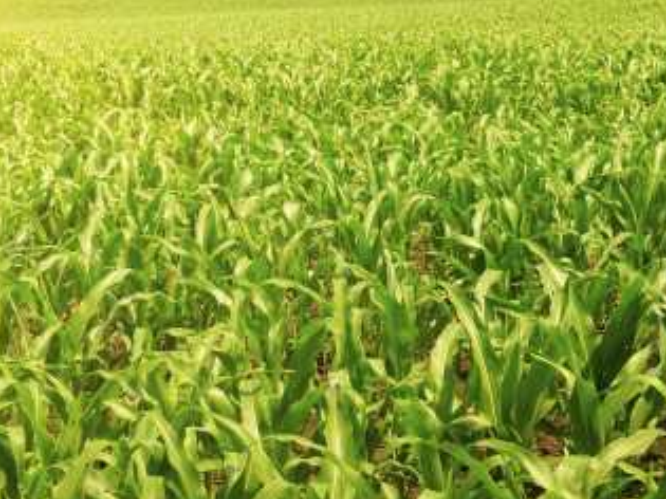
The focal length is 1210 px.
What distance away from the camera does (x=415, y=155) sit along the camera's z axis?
797cm

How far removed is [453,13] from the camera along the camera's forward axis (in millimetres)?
35122

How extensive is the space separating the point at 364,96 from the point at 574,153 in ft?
18.7

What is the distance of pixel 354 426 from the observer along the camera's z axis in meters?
3.43

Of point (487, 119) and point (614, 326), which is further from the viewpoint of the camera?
point (487, 119)

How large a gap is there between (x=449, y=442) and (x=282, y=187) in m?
3.27

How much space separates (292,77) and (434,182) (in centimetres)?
721

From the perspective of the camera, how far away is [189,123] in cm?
871

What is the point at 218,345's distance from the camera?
3987mm

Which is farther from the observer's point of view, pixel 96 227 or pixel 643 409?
pixel 96 227

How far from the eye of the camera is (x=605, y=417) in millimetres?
3653

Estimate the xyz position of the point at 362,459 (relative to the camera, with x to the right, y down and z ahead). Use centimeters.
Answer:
(7, 55, 332)

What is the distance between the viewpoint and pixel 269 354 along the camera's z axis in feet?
13.4

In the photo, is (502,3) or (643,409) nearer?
(643,409)

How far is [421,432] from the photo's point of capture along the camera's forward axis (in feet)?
10.9

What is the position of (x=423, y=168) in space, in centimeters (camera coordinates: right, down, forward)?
(47, -45, 671)

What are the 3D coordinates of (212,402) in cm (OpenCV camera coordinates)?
(-35, 44, 350)

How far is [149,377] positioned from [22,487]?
0.68m

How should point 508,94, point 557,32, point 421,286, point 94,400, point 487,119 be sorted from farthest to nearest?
point 557,32
point 508,94
point 487,119
point 421,286
point 94,400

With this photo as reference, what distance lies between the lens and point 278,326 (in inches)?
160

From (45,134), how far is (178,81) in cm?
429

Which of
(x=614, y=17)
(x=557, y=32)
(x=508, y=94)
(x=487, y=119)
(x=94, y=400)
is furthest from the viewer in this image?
(x=614, y=17)

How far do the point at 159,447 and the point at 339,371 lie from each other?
75cm
